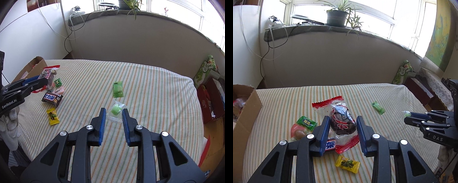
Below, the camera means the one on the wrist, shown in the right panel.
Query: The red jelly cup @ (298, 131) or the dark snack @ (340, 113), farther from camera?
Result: the red jelly cup
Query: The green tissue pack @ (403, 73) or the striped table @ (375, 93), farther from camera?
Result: the green tissue pack
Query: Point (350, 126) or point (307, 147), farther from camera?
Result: point (350, 126)
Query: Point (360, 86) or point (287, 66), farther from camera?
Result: point (287, 66)
